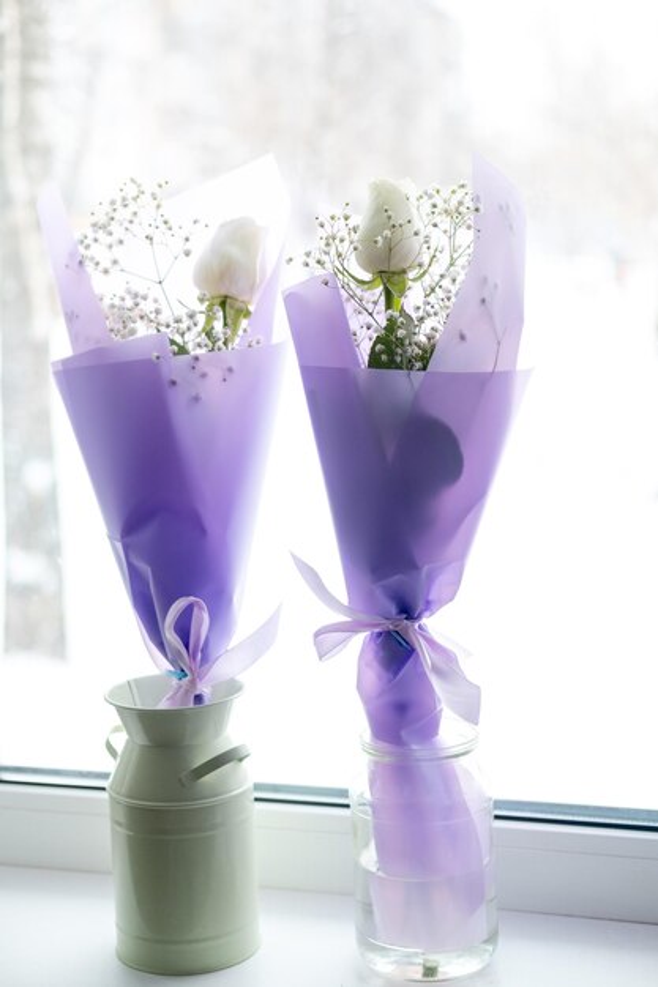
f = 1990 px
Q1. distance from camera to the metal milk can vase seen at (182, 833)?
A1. 136.3 centimetres

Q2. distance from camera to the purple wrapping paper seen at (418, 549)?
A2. 132.1 centimetres

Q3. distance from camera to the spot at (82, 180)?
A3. 161.5 centimetres

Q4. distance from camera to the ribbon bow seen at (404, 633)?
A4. 133.6 centimetres

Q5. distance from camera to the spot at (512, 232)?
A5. 130.3 centimetres

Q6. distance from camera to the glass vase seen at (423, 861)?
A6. 133.1 centimetres

